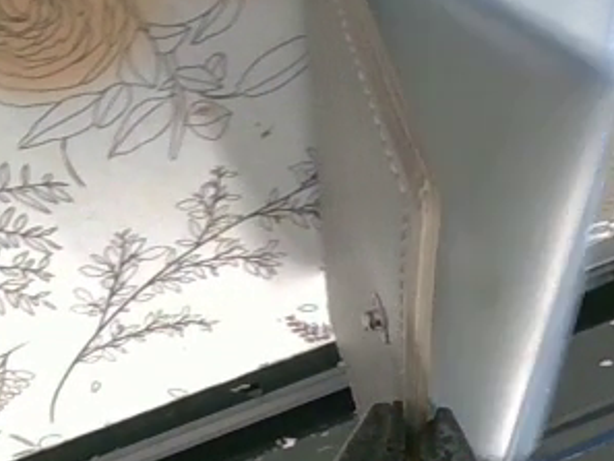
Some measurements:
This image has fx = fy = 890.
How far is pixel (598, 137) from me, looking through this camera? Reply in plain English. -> Pixel (598, 137) has a depth from the camera of 0.190 metres.
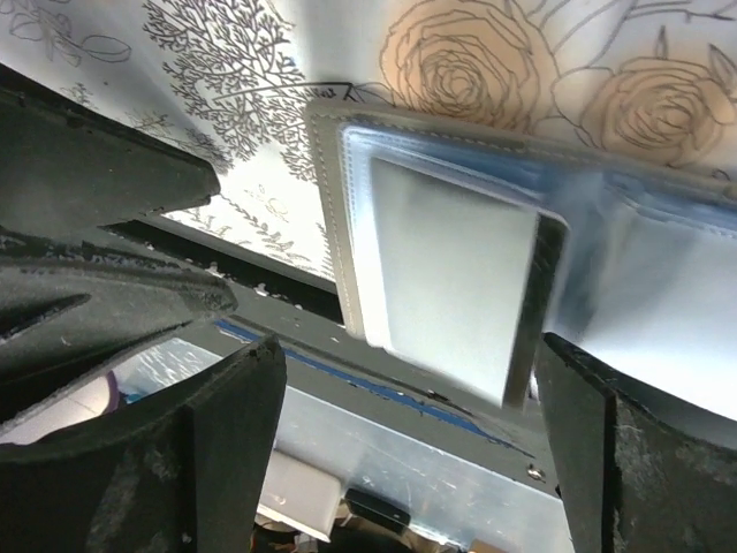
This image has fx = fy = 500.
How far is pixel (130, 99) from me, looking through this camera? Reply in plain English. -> Pixel (130, 99) has a depth from the camera of 0.170 metres.
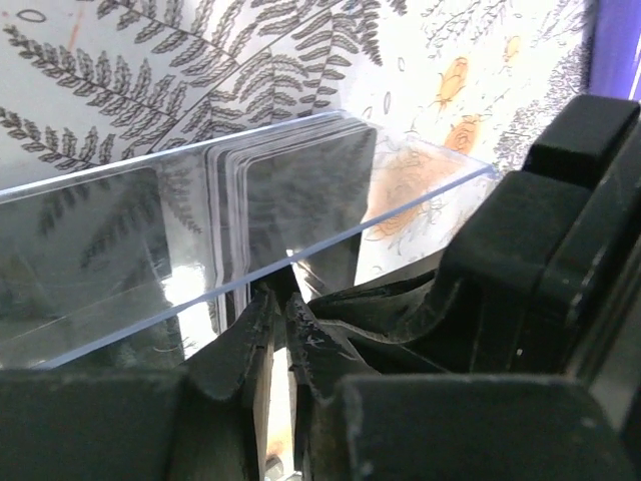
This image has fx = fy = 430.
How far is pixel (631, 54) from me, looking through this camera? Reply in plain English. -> Pixel (631, 54) has a depth from the camera of 0.255 metres.
